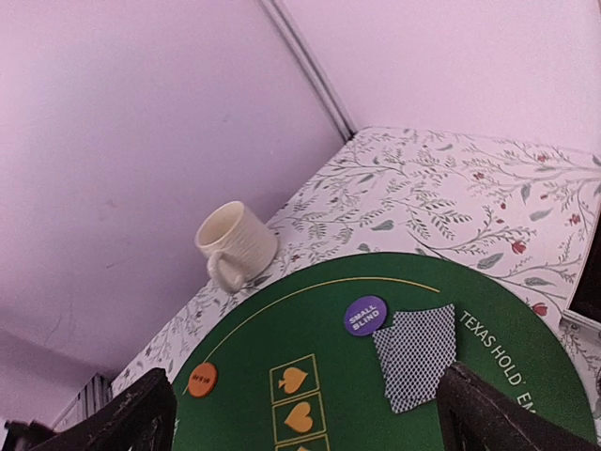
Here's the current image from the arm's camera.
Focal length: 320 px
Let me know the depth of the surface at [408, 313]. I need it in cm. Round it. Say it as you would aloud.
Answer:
twenty-nine centimetres
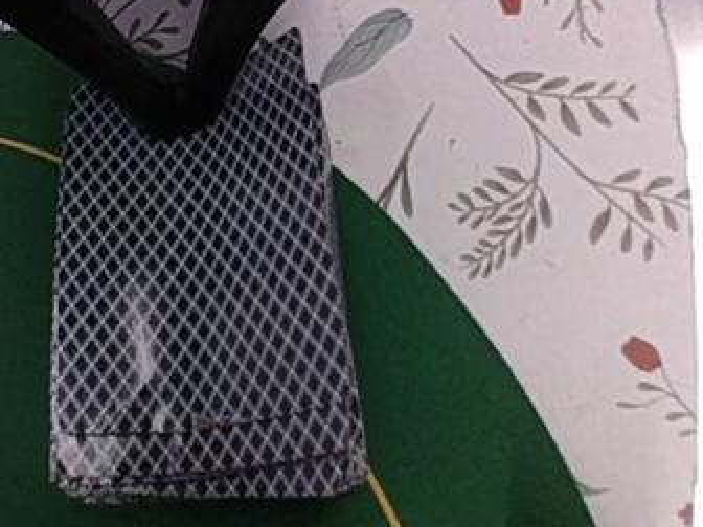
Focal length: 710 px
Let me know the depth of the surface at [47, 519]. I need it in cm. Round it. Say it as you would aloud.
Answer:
sixteen centimetres
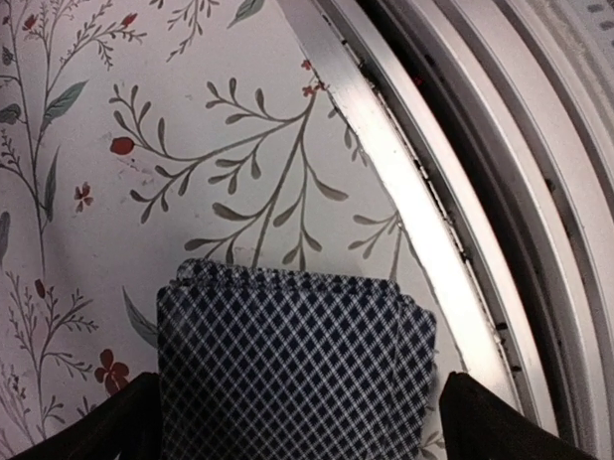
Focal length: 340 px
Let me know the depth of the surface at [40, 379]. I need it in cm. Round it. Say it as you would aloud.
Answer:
eleven centimetres
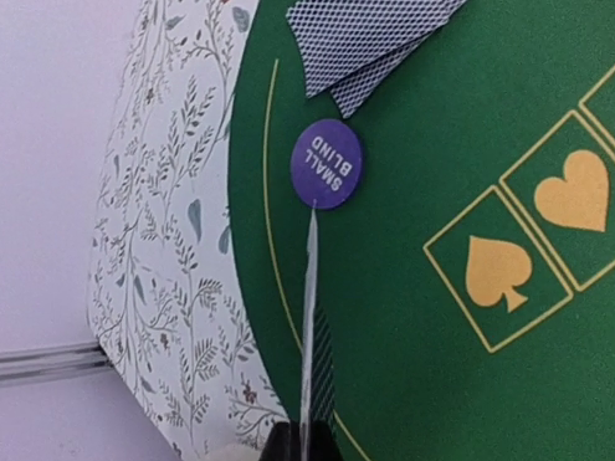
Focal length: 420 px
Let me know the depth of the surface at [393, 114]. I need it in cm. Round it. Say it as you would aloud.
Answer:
nineteen centimetres
